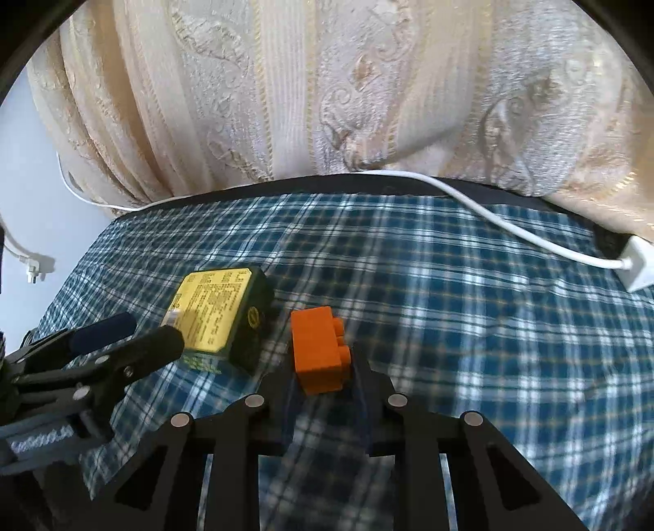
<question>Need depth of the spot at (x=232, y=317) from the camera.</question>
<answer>Approximately 0.132 m.</answer>
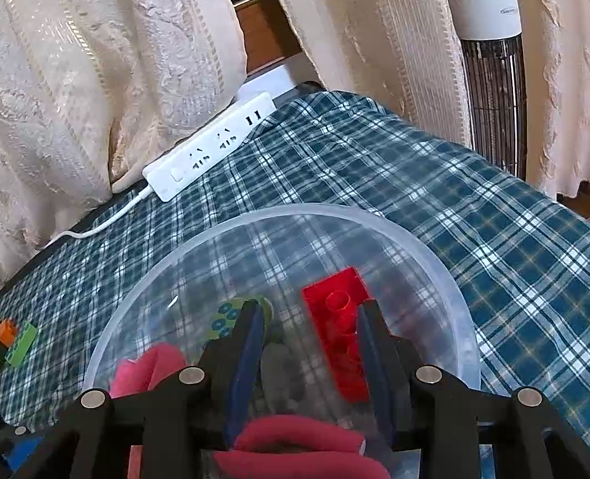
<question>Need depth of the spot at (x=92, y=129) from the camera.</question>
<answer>Approximately 0.376 m.</answer>
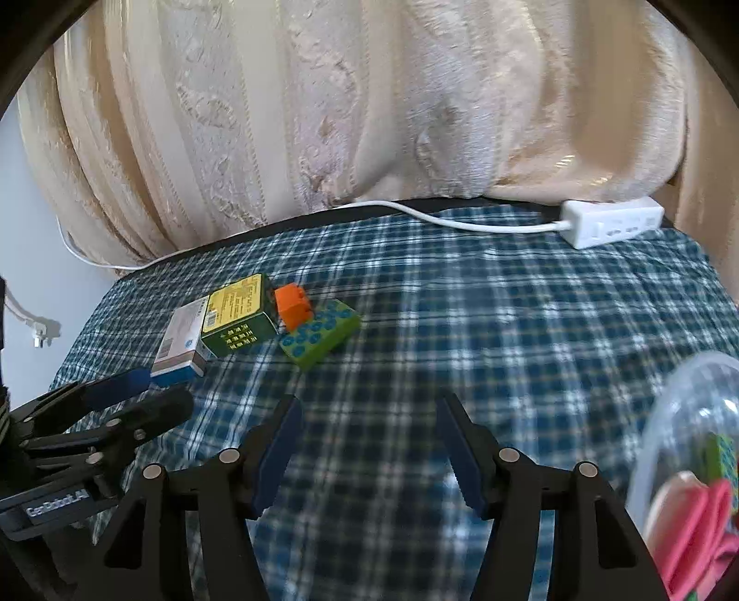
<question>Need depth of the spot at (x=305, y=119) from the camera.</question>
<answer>Approximately 0.274 m.</answer>
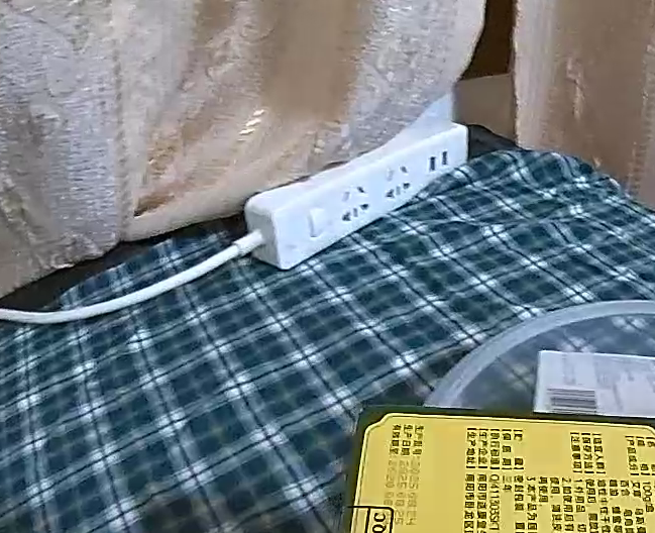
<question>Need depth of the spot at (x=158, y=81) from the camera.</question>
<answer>Approximately 0.387 m.</answer>
